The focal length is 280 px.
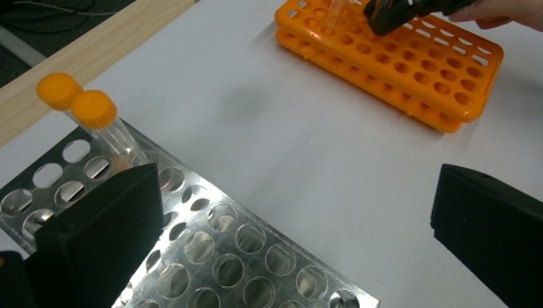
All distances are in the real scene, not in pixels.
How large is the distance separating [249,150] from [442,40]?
262 mm

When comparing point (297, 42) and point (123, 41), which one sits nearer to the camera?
point (297, 42)

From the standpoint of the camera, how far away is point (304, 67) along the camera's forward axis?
0.347 metres

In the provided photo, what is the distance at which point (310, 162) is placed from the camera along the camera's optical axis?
28.8cm

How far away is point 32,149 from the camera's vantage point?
0.277m

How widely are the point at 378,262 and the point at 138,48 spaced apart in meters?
0.363

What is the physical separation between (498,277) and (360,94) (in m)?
0.287

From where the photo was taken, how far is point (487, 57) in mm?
305

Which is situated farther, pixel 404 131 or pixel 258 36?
pixel 258 36

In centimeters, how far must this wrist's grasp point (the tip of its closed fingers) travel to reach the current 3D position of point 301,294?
9.5

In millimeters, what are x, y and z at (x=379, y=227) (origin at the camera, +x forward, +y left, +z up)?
(261, -103, -70)

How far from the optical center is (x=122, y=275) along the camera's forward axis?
0.069 metres

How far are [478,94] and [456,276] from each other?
17.9cm

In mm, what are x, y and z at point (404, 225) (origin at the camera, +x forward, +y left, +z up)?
(264, -128, -68)

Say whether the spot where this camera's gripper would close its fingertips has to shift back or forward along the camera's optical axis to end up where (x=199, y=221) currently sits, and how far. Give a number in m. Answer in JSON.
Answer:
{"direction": "forward", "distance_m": 0.070}

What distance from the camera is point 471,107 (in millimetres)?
271

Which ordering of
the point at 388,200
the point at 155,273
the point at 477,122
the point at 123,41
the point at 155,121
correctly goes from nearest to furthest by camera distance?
the point at 155,273 → the point at 388,200 → the point at 155,121 → the point at 477,122 → the point at 123,41

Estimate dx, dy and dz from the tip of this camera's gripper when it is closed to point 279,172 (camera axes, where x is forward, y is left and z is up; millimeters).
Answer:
(168, 1, -13)

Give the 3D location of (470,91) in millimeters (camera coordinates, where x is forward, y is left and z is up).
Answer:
(280, -204, 63)

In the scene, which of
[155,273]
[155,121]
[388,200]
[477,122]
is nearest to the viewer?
[155,273]

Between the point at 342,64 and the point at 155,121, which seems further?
the point at 342,64

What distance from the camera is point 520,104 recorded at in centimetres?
34.0

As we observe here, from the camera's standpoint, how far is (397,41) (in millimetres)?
309

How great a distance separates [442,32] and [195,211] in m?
0.337

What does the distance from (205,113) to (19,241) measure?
0.618ft

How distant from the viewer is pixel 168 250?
17.3 centimetres

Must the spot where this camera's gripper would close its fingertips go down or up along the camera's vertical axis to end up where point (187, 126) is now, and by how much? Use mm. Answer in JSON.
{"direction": "up", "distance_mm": 36}
